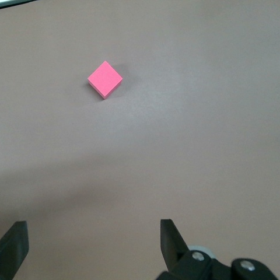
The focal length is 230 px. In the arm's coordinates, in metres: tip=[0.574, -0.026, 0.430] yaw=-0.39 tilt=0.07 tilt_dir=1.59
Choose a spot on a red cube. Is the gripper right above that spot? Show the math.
Red cube: at (105, 79)
Spot straight below the gripper: (108, 155)
Error right in the picture ≈ -0.004 m
Error up in the picture ≈ 0.183 m
Picture right, in the arm's axes = (cos(yaw), sin(yaw)) = (cos(-0.39), sin(-0.39)) = (0.925, -0.380)
Picture up, in the arm's axes = (-sin(yaw), cos(yaw)) = (0.380, 0.925)
Move = error right × picture right + error up × picture up = -0.004 × (0.925, -0.380) + 0.183 × (0.380, 0.925) = (0.066, 0.171) m
Goal = tip + move = (0.574, -0.026) + (0.066, 0.171) = (0.640, 0.145) m
Distance to move = √(0.066² + 0.171²) = 0.183 m
Lined up (within 0.02 m)? 0.183 ≥ 0.02, so no
